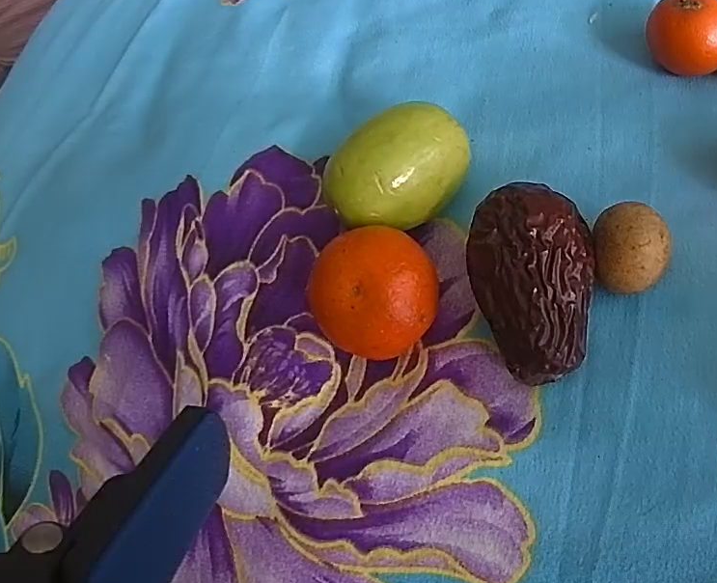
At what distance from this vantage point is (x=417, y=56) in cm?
22.8

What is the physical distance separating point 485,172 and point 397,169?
38mm

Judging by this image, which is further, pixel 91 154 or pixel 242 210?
pixel 91 154

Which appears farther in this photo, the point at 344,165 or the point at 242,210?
the point at 242,210

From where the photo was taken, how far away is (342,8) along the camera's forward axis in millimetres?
256

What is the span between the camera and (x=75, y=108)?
28.6 cm

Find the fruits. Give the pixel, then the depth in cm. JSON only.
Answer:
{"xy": [534, 292], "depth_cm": 14.6}

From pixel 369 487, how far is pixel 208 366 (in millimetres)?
69

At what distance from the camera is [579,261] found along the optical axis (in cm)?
14.7

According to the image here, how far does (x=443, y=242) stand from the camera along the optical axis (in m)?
0.188

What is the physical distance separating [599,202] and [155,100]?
20.9 cm

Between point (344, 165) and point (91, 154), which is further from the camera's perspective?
point (91, 154)

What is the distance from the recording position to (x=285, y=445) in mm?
177

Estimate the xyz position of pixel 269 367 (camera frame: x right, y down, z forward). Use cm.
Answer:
(-2.9, 2.4, 18.7)

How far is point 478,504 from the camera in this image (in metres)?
0.151

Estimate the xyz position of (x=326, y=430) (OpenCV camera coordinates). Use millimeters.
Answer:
(-10, 41, 175)

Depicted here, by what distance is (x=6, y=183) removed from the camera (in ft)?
0.900

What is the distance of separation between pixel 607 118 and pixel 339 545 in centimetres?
16.5
